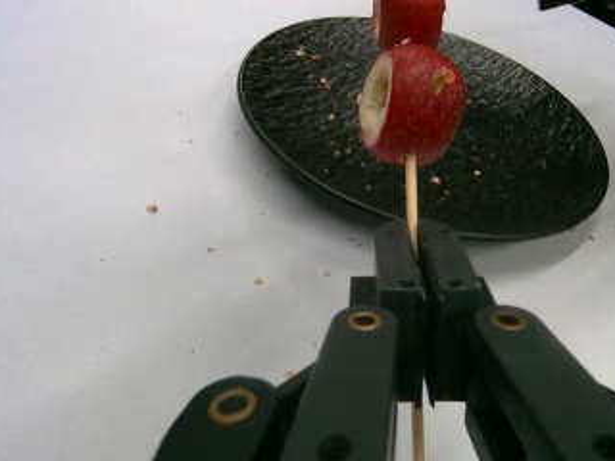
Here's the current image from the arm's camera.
### In the real world, how wide is the fruit slice near (412, 97)? (Unit: inches)
Approx. 1.0 inches

### Tell me the distance from the camera to the black plate. (Unit: inches)
Approx. 8.5 inches

### Please estimate how far the fruit slice near (412, 97) lies from the black plate near (514, 187). (Unit: inches)
Approx. 5.3 inches

